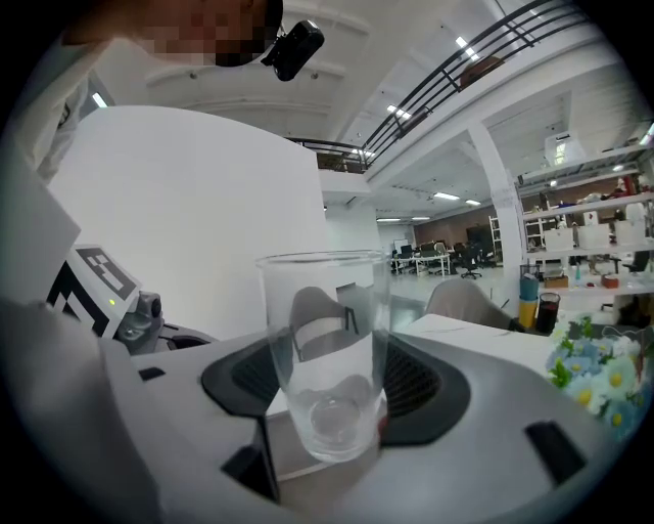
What is the depth value of the cup at (325, 348)?
a. 0.02 metres
b. 0.04 metres
c. 0.07 metres
c
What distance is the spot at (428, 197) from the camera at?
a. 2.78 metres
b. 4.00 metres
c. 1.94 metres
b
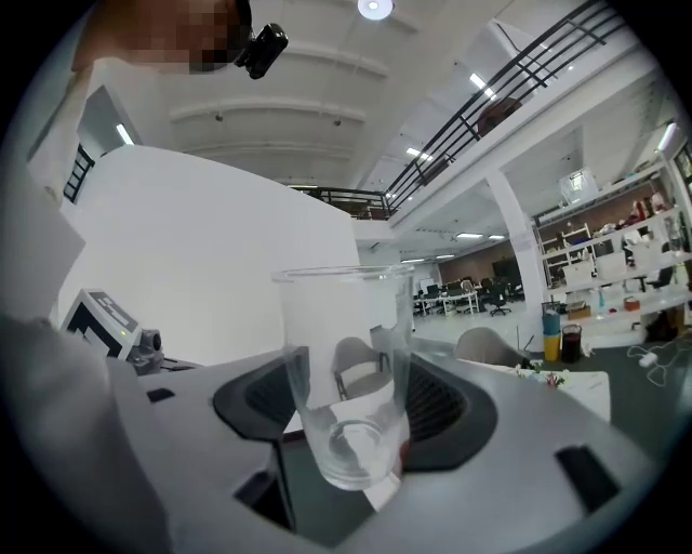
What is the depth value of the spot at (381, 223)?
a. 8.04 metres
b. 3.66 metres
b
What distance is the spot at (403, 235) from the camera at?
a. 1.66 metres
b. 3.58 metres
b
